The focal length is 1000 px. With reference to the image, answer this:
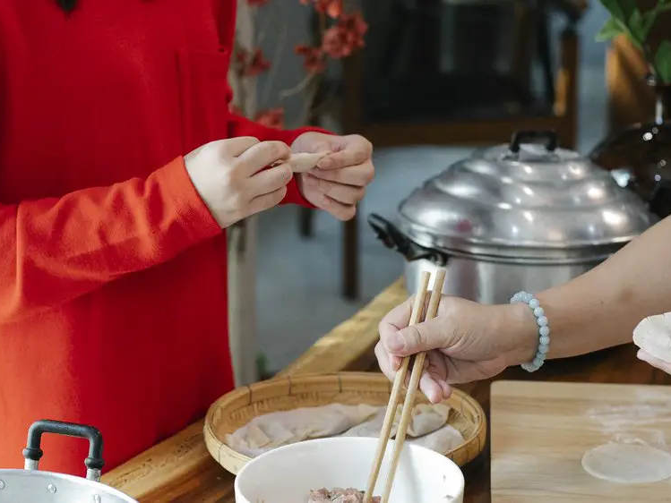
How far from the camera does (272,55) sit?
5.00 meters

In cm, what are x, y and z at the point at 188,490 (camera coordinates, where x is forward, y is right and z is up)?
(103, -15, -25)

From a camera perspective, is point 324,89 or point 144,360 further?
point 324,89

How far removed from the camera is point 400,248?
1513mm

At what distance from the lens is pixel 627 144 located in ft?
5.88

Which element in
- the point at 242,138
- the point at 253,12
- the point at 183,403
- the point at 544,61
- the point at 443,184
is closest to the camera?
the point at 242,138

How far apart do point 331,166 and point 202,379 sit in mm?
335

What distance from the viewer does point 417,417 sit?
3.79ft

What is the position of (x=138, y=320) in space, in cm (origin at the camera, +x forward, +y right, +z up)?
(121, -24, -8)

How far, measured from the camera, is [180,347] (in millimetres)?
1267

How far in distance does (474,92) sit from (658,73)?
213 centimetres

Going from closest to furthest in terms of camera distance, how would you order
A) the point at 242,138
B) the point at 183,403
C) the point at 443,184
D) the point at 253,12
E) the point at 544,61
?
the point at 242,138 < the point at 183,403 < the point at 443,184 < the point at 253,12 < the point at 544,61

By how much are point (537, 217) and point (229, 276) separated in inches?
51.8

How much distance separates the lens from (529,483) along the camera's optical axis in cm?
105

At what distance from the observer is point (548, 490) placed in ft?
3.41

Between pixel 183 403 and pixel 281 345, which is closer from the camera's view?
pixel 183 403

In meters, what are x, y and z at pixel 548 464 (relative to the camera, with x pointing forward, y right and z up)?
(1.10, 0.23, -0.23)

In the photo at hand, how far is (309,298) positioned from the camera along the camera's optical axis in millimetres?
4374

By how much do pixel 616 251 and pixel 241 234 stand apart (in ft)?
4.28

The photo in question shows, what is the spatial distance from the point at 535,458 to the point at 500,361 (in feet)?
0.43

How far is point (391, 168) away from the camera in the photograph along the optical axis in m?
6.07

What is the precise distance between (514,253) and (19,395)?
702 millimetres

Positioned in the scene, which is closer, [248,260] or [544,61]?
[248,260]
